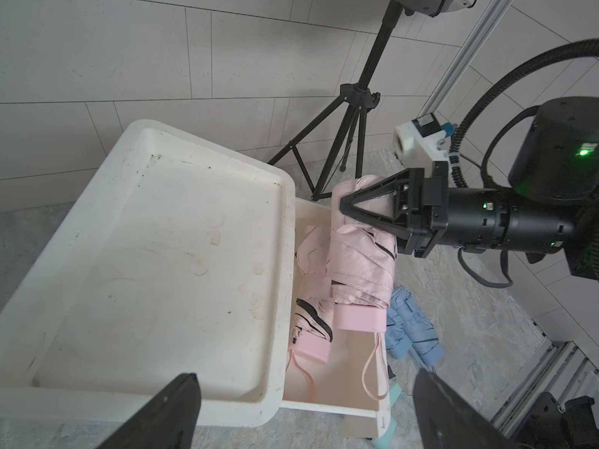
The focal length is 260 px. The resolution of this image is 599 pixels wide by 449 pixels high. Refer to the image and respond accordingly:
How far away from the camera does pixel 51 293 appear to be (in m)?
0.193

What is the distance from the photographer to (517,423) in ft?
1.603

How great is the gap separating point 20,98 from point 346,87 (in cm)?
48.9

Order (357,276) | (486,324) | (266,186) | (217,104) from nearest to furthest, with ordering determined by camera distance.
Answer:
(357,276), (266,186), (217,104), (486,324)

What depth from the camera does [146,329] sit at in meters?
0.208

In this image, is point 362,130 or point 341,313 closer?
point 341,313

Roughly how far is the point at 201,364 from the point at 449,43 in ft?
2.879

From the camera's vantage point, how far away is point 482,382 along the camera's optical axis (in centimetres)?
52.5

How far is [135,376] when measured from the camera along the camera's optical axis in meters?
0.193

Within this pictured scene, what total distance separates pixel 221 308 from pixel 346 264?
0.128 m

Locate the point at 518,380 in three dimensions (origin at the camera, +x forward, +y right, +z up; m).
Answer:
(0.551, 0.502, -0.335)

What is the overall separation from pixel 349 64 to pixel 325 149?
0.740 ft

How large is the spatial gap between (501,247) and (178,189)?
1.068 ft

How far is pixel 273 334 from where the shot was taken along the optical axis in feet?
0.764

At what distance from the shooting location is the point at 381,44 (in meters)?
0.416

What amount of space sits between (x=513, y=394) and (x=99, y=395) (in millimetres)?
745

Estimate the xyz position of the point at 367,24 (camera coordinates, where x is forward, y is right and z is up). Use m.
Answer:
(0.544, 0.143, 0.388)

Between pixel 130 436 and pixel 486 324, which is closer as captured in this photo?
pixel 130 436

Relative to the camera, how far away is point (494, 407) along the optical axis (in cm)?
50.2

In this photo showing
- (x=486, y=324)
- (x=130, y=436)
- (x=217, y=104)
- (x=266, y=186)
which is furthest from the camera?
(x=486, y=324)

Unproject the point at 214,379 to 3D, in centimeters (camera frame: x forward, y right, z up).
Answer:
(20.5, -6.8, -11.8)

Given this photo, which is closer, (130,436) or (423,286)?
(130,436)

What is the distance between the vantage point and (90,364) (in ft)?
0.619
